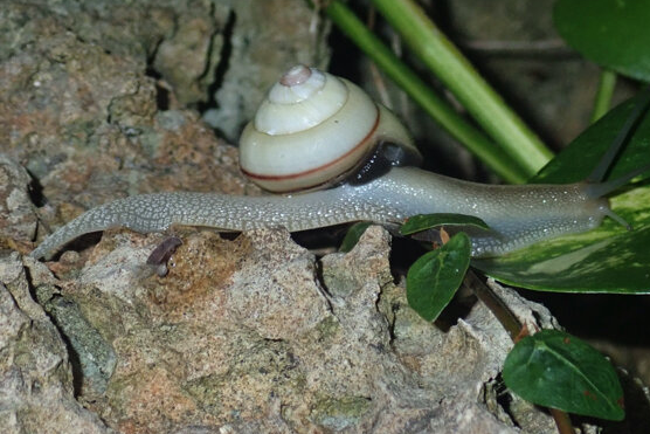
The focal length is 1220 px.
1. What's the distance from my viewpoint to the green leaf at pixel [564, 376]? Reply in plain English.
I'd estimate 5.0 inches.
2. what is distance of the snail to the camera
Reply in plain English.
About 6.7 inches.
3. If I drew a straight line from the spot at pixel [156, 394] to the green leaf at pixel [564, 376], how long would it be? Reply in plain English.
The distance is about 1.8 inches.
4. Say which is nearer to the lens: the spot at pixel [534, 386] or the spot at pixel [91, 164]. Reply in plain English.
I'd say the spot at pixel [534, 386].
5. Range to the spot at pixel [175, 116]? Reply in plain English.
It's roughly 6.7 inches from the lens.
